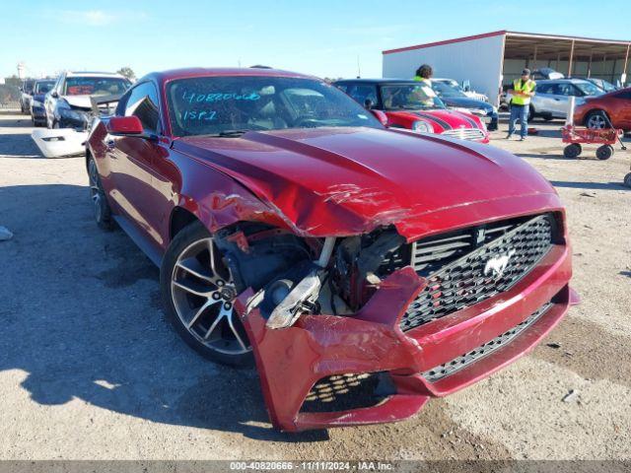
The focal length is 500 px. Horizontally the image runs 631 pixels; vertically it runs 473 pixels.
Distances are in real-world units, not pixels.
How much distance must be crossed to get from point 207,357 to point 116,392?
0.48 metres

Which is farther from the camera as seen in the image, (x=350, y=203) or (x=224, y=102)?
(x=224, y=102)

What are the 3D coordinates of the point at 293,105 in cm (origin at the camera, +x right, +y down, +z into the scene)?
(-17, -98, 378)

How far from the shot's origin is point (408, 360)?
1940 mm

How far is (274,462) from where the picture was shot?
7.00 ft

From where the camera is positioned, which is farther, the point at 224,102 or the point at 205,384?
the point at 224,102

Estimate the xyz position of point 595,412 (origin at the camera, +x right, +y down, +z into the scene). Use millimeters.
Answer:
(1354, 853, 2439)

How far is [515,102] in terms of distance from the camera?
12844mm

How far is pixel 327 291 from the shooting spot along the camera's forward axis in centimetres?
222

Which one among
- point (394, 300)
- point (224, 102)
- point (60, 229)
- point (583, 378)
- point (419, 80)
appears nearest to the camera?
point (394, 300)

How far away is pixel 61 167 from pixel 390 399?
9.03 meters

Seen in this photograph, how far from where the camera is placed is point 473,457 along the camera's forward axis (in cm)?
217

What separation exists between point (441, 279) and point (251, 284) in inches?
32.1

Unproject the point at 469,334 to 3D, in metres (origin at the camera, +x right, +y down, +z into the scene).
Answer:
(0.65, 0.41, 2.11)

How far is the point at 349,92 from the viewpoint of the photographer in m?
9.52

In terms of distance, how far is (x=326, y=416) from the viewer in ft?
6.68

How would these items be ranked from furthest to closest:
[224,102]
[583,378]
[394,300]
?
[224,102], [583,378], [394,300]

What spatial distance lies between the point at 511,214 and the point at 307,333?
41.9 inches

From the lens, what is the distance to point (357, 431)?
2342 mm

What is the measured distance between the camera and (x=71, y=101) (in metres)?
10.2

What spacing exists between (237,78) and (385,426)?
2678 mm

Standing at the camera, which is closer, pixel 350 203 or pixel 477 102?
pixel 350 203

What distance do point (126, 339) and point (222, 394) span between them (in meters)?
0.89
